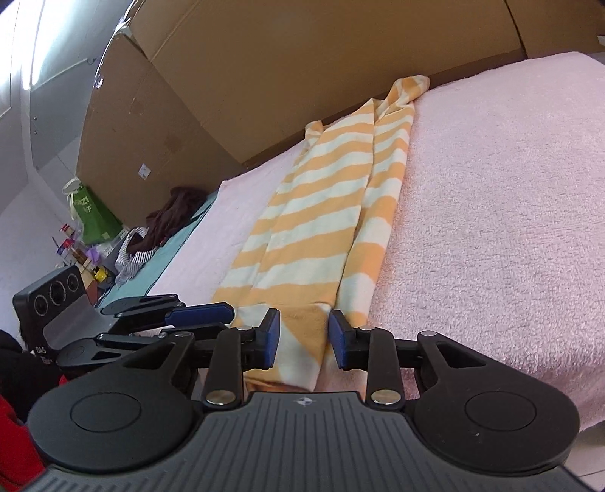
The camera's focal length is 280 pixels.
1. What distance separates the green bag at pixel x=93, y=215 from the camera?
109.3cm
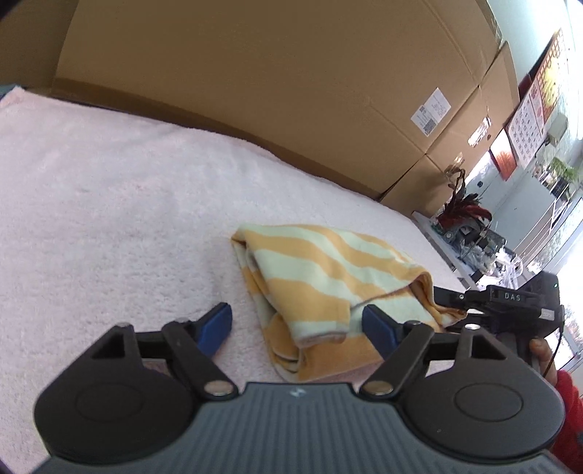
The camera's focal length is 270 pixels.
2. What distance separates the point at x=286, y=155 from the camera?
44.2cm
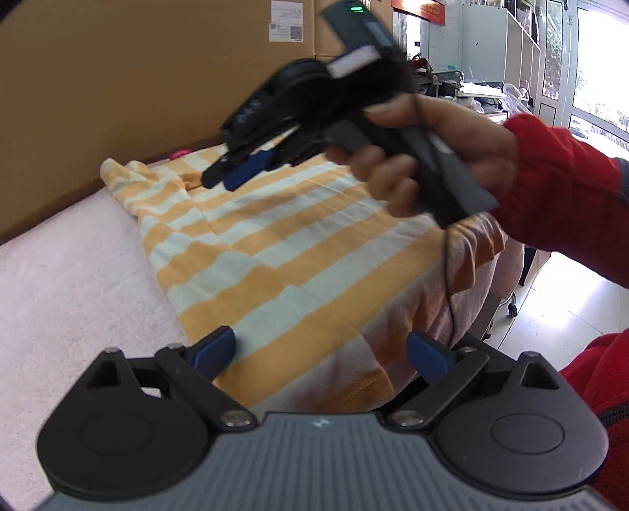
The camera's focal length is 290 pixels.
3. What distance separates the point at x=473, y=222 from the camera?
25.5cm
